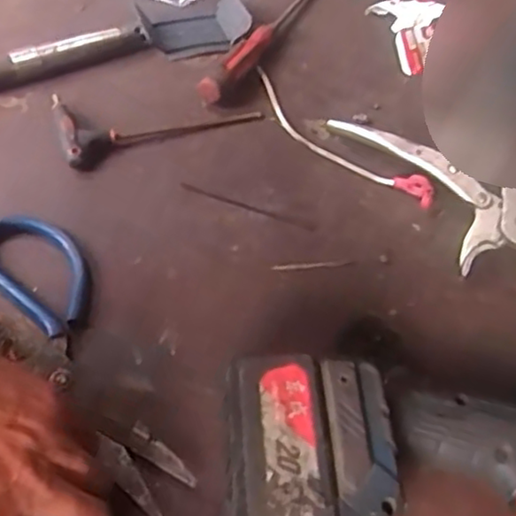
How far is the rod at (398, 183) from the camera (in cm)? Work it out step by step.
Edges: (262, 84), (433, 200)
True size across the line of sight ≈ 17.3 cm
Apparent size = √((433 − 262)² + (200 − 84)²) = 207 px
Focal length ≈ 670 px
Distance = focal length × true size / apparent size = 670 × 17.3 / 207 = 56.0 cm
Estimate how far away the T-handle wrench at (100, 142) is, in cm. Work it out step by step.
Edges: (51, 99), (264, 117)
True size across the line of sight ≈ 17.6 cm
Apparent size = √((264 − 51)² + (117 − 99)²) = 214 px
Distance = focal length × true size / apparent size = 670 × 17.6 / 214 = 55.1 cm
